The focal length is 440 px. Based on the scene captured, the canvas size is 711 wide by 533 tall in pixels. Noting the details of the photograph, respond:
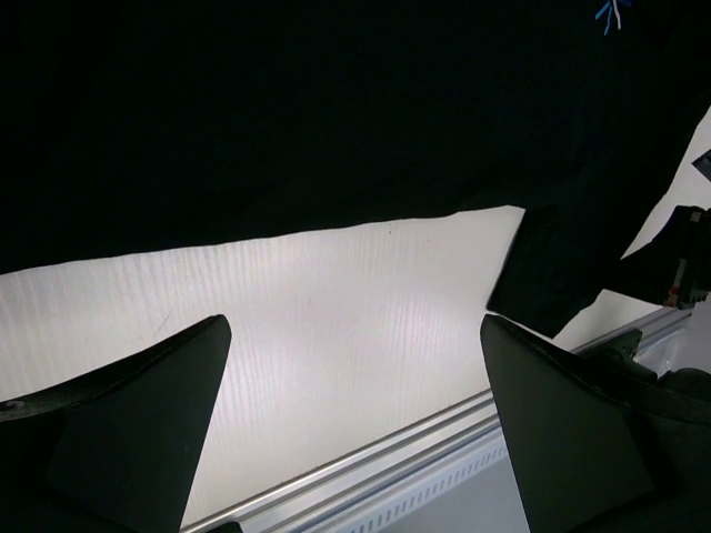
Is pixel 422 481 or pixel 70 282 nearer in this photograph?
pixel 70 282

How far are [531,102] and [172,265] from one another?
27.5cm

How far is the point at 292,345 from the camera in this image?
295mm

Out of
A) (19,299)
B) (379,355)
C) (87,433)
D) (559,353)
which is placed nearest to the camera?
(87,433)

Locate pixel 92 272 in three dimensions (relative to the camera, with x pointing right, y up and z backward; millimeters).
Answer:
(-129, 0, -210)

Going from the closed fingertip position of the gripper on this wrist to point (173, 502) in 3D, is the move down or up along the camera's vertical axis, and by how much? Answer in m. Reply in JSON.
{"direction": "down", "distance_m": 0.040}

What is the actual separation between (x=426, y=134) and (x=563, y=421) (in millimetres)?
227

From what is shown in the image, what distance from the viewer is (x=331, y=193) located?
26.2 centimetres

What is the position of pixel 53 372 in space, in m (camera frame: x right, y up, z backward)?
(-0.154, -0.050, -0.219)

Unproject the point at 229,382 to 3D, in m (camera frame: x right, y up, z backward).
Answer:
(-0.082, -0.070, -0.279)

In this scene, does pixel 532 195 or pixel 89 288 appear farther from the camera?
pixel 532 195

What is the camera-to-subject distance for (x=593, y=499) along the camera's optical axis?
79 millimetres

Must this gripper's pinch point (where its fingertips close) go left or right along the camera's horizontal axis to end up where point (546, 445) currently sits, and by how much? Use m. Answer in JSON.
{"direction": "right", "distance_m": 0.045}

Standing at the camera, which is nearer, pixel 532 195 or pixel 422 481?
pixel 532 195

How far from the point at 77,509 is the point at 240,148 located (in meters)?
0.182

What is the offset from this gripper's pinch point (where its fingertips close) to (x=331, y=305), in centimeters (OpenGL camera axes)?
(-1.6, -0.5, -15.1)

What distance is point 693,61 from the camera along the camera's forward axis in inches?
16.20

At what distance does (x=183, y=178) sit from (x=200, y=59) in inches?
2.16

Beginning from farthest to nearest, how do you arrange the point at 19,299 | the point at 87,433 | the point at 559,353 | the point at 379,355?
the point at 379,355, the point at 19,299, the point at 559,353, the point at 87,433

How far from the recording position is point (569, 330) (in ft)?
1.697

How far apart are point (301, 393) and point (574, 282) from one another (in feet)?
1.047

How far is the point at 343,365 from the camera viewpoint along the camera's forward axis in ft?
1.085

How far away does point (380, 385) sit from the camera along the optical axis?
0.364 meters

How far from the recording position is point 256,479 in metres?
0.329

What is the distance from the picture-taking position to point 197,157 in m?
0.212

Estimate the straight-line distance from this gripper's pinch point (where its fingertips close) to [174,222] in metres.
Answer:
0.121

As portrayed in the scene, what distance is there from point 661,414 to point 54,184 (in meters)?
0.222
